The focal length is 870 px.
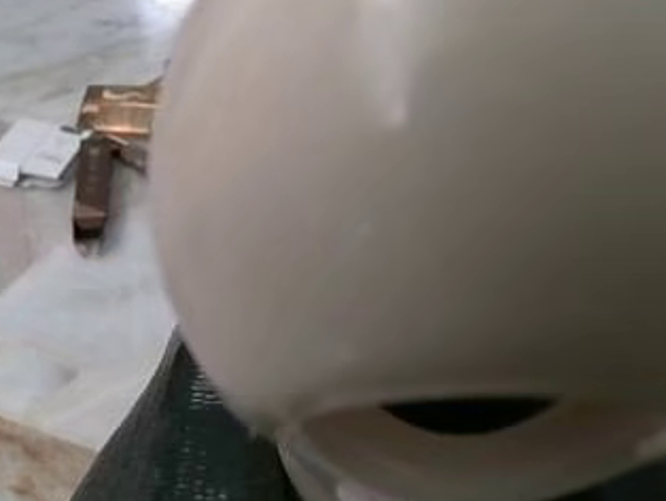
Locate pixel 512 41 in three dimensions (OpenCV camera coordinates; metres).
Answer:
(0.011, -0.013, 0.054)

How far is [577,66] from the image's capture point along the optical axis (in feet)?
0.178

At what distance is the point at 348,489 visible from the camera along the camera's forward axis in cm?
7.0

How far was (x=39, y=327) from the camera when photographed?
1039 millimetres

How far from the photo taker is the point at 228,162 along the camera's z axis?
0.060 metres

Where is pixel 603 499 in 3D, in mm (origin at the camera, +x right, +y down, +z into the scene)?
(20, 18, 63)

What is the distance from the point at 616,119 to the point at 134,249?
3.681ft

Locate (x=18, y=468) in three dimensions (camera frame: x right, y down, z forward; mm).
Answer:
(-332, 230, 906)

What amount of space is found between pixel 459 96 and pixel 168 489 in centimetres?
3.3

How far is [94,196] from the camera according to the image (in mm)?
1150

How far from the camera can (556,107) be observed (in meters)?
0.054

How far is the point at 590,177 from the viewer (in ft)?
0.179

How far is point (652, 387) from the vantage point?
0.196 ft

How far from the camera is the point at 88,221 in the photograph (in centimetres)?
111.5
